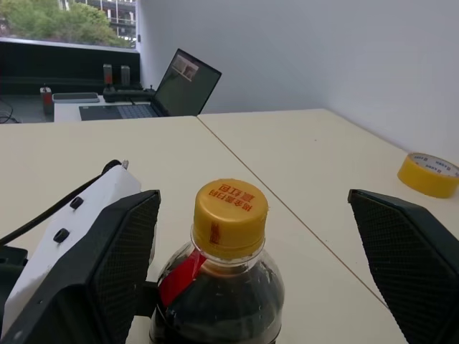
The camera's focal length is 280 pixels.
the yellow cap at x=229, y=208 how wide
2.6 centimeters

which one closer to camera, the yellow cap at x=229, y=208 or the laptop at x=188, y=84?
The yellow cap

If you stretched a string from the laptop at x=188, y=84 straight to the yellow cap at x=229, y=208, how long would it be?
87.3 centimeters

